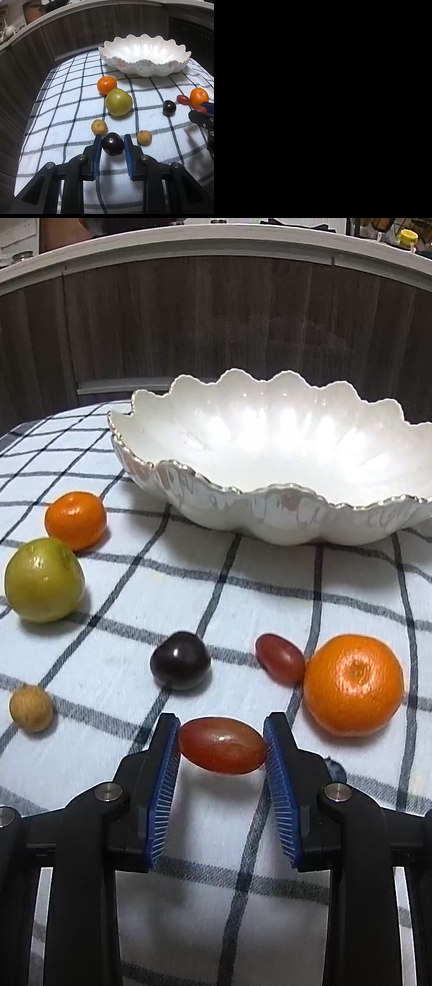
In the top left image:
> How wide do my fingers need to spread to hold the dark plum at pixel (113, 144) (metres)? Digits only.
0.025
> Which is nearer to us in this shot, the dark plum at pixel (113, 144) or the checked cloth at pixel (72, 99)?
dark plum
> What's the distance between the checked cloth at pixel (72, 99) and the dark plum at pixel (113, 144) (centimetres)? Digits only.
17.4
